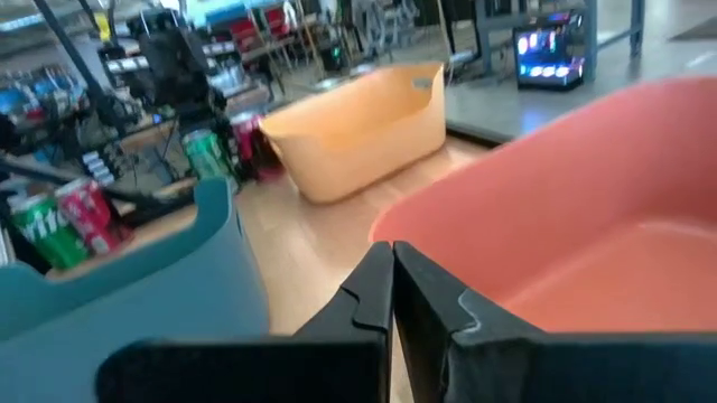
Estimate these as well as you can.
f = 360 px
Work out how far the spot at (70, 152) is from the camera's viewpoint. 196.1 cm or so.
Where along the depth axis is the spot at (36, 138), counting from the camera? The depth is 188.6 cm.
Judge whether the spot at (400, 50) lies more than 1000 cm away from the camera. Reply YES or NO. NO
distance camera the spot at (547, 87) The camera is 309.4 cm from the spot at (547, 87).
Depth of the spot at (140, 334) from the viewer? Depth: 25.8 cm.
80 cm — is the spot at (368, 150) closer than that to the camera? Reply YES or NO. YES
